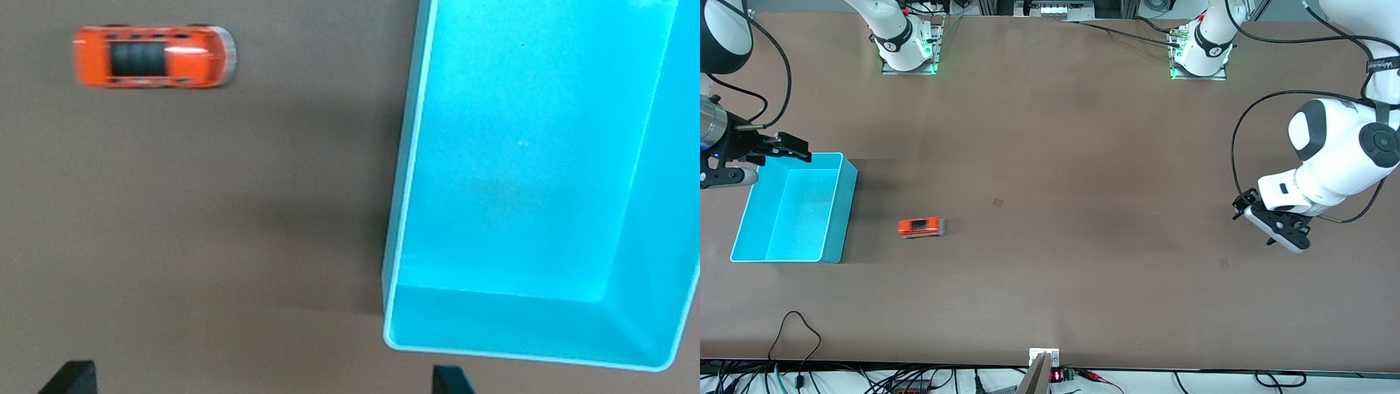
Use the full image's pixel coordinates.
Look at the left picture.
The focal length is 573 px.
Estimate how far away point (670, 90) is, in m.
0.489
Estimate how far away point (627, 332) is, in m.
0.506
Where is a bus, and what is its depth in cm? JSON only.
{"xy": [152, 58], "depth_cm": 43.2}
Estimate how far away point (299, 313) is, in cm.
56.5
